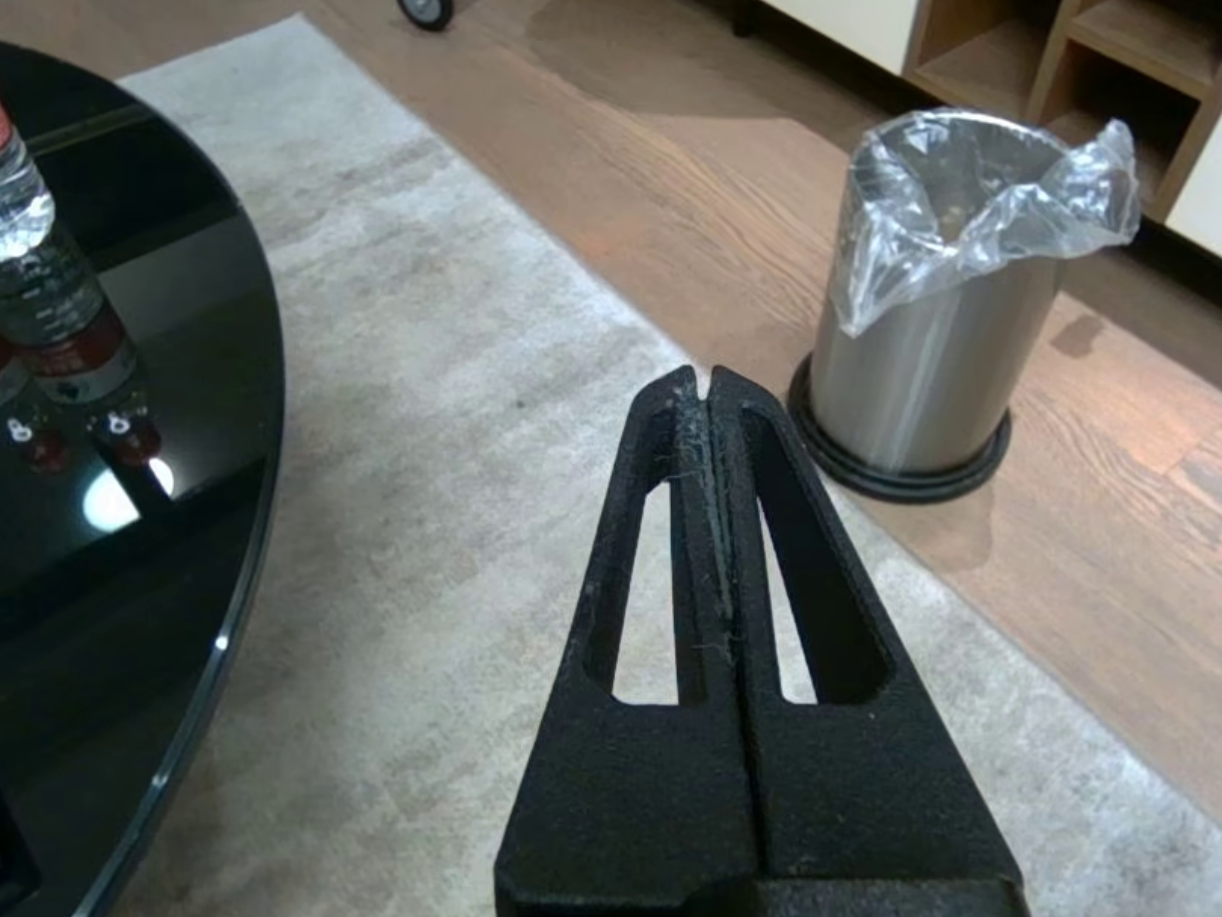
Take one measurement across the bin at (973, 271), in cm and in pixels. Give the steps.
Real size ≈ 35.7 cm
Opposite edges: (914, 500), (1013, 122)
Size in pixels = √((1013 - 914)² + (500 - 122)²) = 391 px
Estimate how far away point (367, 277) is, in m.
1.191
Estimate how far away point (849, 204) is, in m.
0.814
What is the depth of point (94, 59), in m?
1.533
